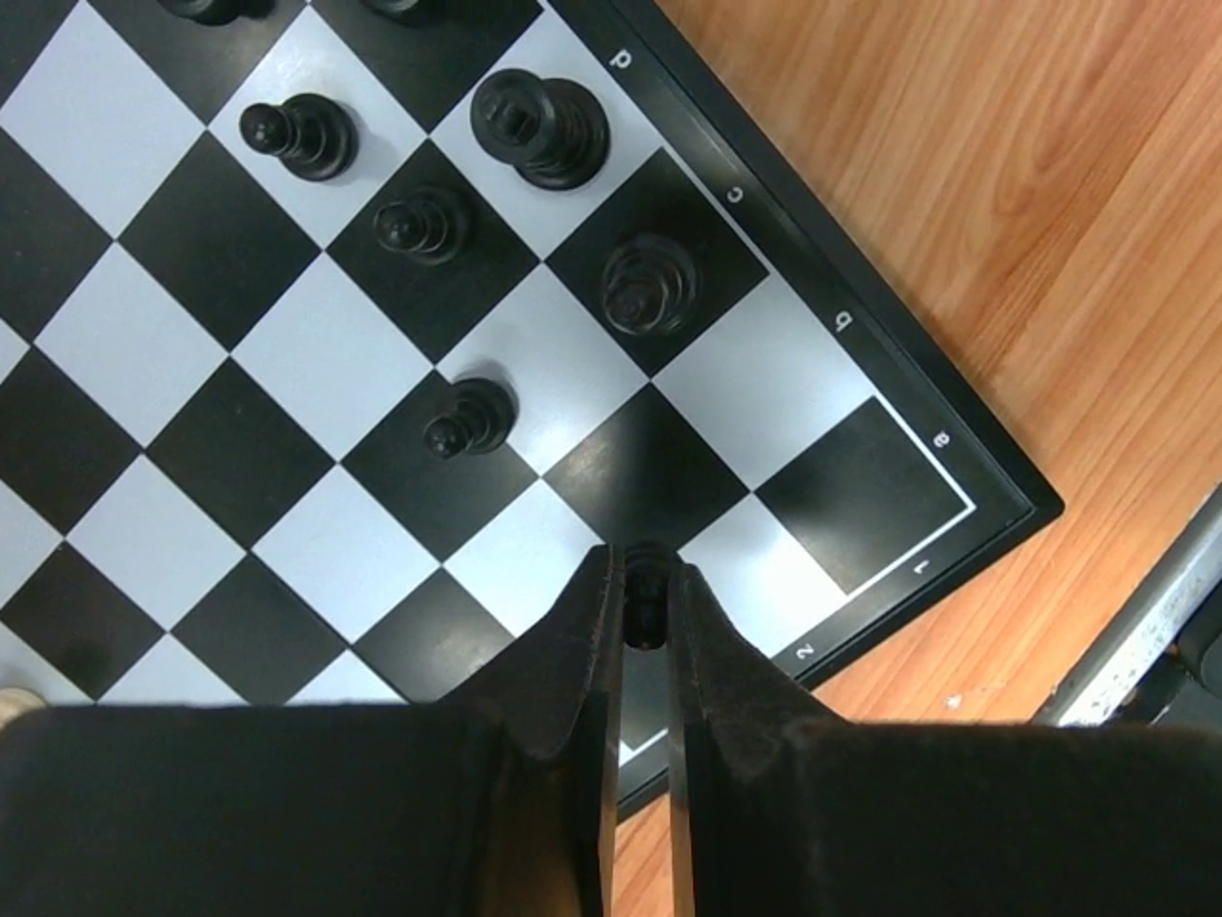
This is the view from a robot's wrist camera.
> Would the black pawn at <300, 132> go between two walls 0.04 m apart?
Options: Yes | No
Yes
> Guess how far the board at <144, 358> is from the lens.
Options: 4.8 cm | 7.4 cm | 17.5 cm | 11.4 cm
17.5 cm
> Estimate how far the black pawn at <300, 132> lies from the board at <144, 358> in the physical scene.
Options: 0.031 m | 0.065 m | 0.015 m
0.065 m
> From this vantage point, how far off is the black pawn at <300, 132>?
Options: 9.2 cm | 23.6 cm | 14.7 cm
14.7 cm
